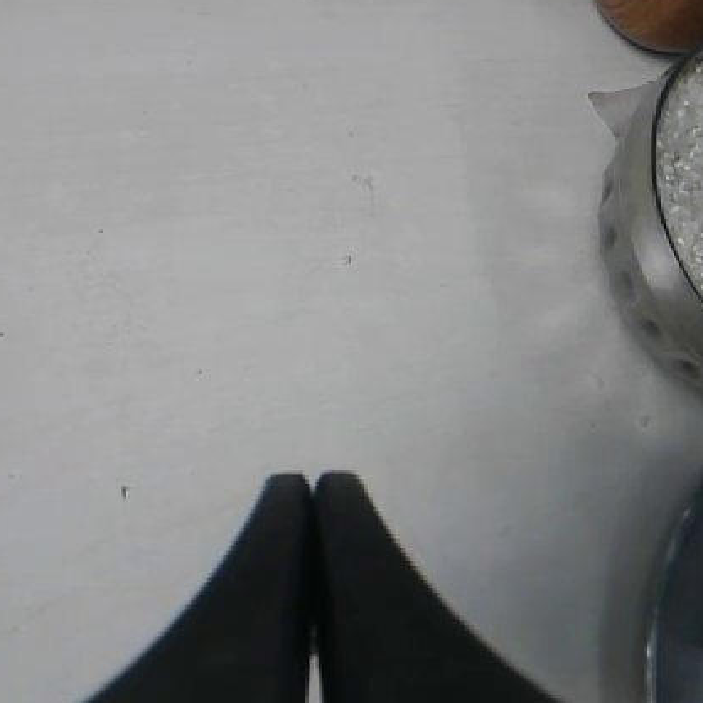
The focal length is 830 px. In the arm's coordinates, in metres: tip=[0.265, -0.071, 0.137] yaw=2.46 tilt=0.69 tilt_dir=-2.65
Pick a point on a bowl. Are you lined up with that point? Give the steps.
Bowl: at (644, 287)
Spot straight below the gripper: (162, 541)
Offset right in the image ≈ 0.149 m
Offset up in the image ≈ 0.081 m
Image right, in the arm's axes = (cos(yaw), sin(yaw)) = (cos(2.46), sin(2.46)) = (-0.777, 0.630)
Image up, in the arm's axes = (-sin(yaw), cos(yaw)) = (-0.630, -0.777)
Move = offset right * image right + offset up * image up = 0.149 * (-0.777, 0.630) + 0.081 * (-0.630, -0.777) = (-0.167, 0.031) m
New position = tip + move = (0.265, -0.071) + (-0.167, 0.031) = (0.098, -0.040) m
Distance to move = sqrt((-0.167)^2 + 0.031^2) = 0.170 m
Lined up (within 0.02 m)? 0.170 >= 0.02, so no
